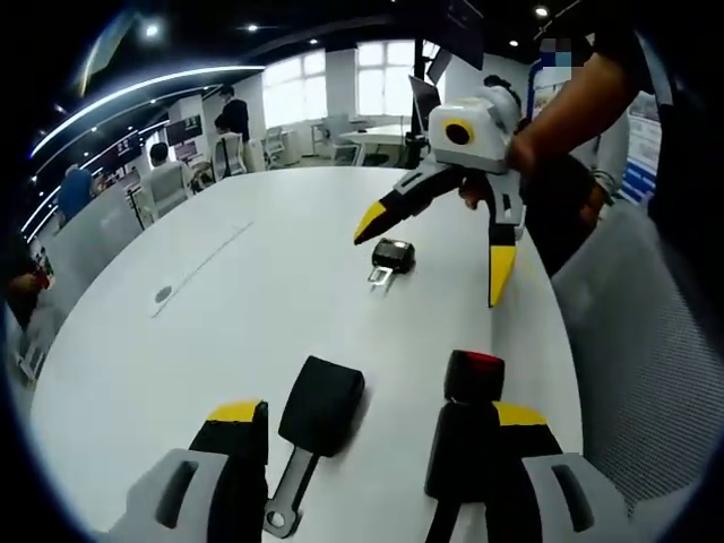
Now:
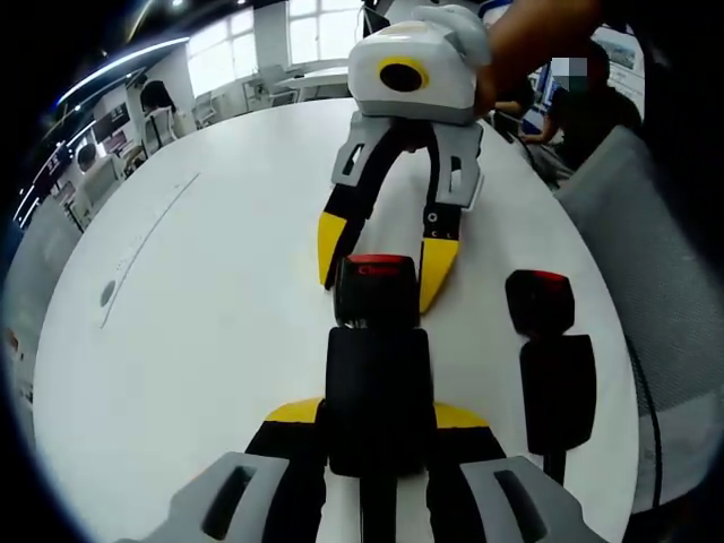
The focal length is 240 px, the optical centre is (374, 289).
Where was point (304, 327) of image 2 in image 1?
[296, 358]
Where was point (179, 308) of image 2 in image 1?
[219, 324]
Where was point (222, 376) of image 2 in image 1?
[235, 374]
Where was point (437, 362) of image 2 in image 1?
[371, 403]
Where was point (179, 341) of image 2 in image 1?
[213, 345]
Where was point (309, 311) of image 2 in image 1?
[302, 349]
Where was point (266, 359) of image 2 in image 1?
[266, 371]
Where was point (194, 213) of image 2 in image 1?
[244, 256]
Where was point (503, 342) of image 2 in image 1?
[431, 402]
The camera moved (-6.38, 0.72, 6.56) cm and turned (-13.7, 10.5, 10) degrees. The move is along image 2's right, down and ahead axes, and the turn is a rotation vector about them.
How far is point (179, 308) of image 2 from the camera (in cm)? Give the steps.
Match in image 1: (219, 324)
Lens distortion: too large to triangulate
Depth ≈ 15.6 cm
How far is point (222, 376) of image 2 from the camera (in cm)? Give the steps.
Match in image 1: (235, 374)
Lens distortion: too large to triangulate
Depth ≈ 12.9 cm
